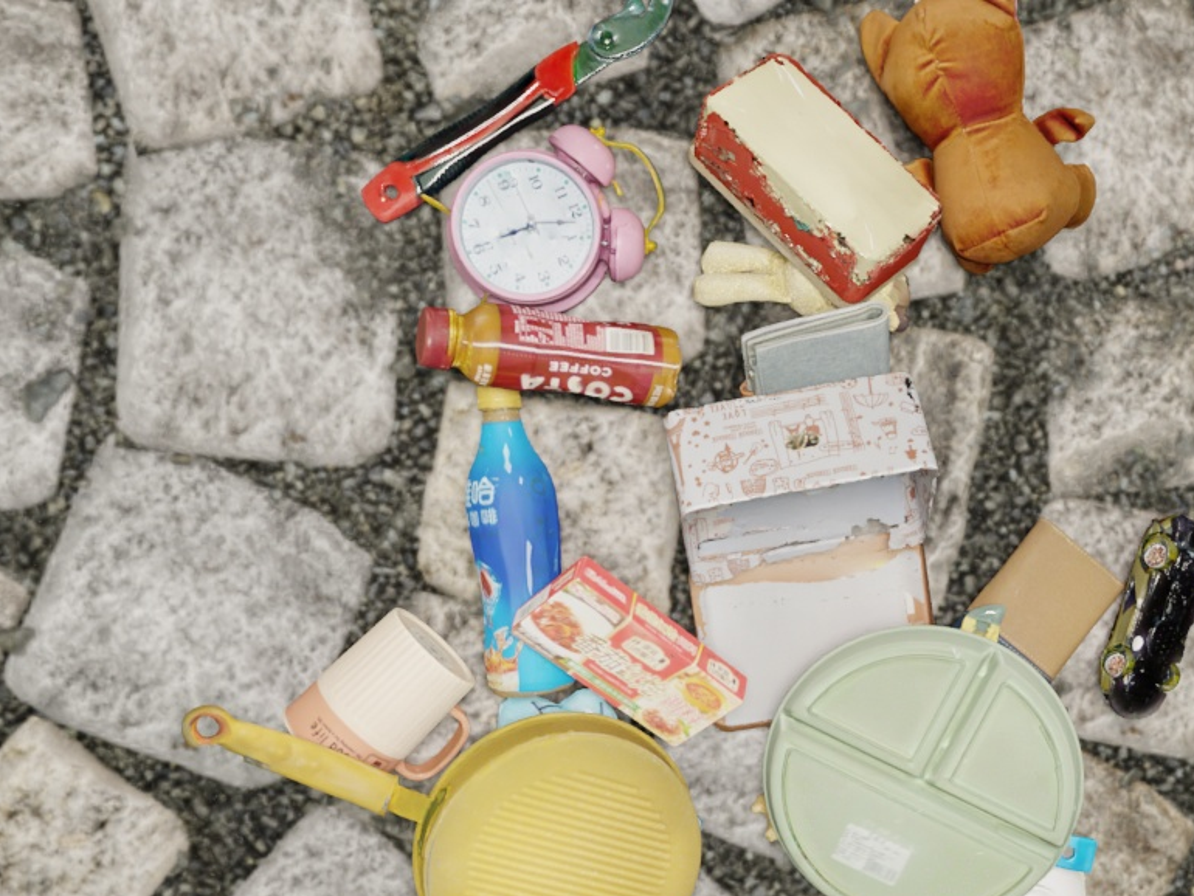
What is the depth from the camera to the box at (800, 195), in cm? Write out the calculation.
Opposite edges: (717, 87), (903, 268)
True size across the line of sight ≈ 17.7 cm
Size in pixels = √((903 - 717)² + (268 - 87)²) = 260 px
Focal length ≈ 1420 px
Distance from the camera = focal length × true size / size in pixels = 1420 × 17.7 / 260 = 96.7 cm
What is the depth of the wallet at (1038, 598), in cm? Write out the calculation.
Opposite edges: (1082, 548), (1004, 643)
True size across the line of sight ≈ 9.2 cm
Size in pixels = √((1082 - 1004)² + (643 - 548)²) = 123 px
Distance from the camera = focal length × true size / size in pixels = 1420 × 9.2 / 123 = 106.2 cm
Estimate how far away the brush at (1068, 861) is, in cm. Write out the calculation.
Opposite edges: (754, 811), (1098, 850)
True size across the line of sight ≈ 25.5 cm
Size in pixels = √((1098 - 754)² + (850 - 811)²) = 346 px
Distance from the camera = focal length × true size / size in pixels = 1420 × 25.5 / 346 = 104.7 cm
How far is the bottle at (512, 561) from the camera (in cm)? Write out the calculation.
Opposite edges: (497, 387), (534, 695)
True size across the line of sight ≈ 22.0 cm
Size in pixels = √((534 - 497)² + (695 - 387)²) = 310 px
Distance from the camera = focal length × true size / size in pixels = 1420 × 22.0 / 310 = 100.8 cm
